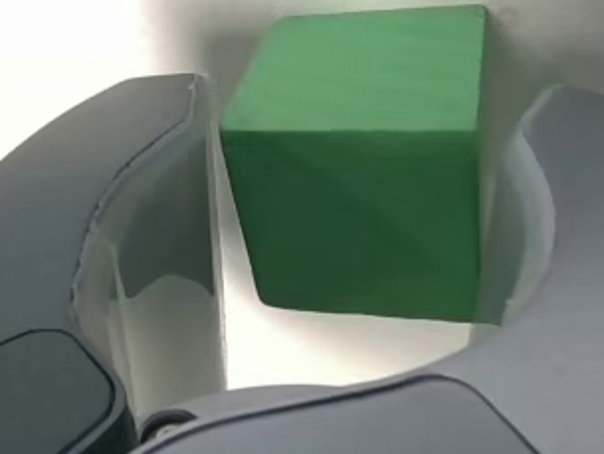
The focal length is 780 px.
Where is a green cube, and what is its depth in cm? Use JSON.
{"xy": [363, 163], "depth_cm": 11.3}
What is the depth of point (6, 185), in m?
0.096
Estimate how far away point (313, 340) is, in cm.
20.4
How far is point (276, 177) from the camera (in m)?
0.119
